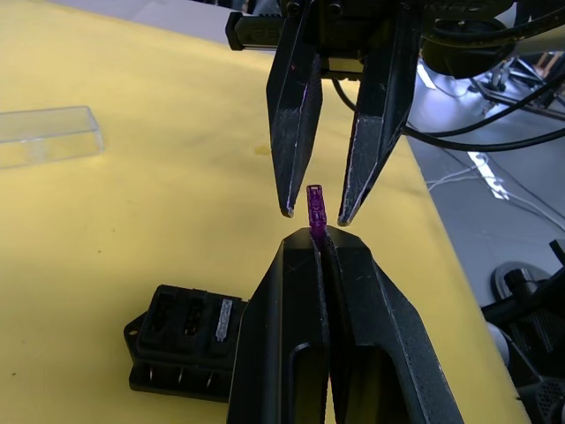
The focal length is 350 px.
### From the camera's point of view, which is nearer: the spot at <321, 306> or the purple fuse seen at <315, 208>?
The spot at <321, 306>, it seems.

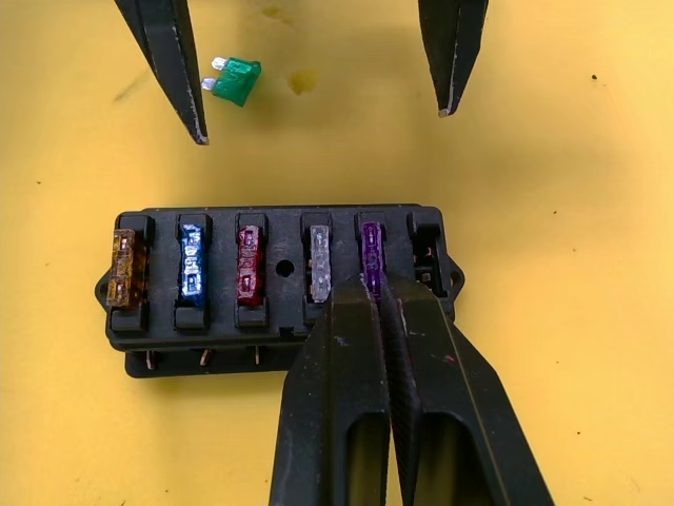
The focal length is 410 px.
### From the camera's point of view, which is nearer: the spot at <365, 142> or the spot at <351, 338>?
The spot at <351, 338>, it seems.

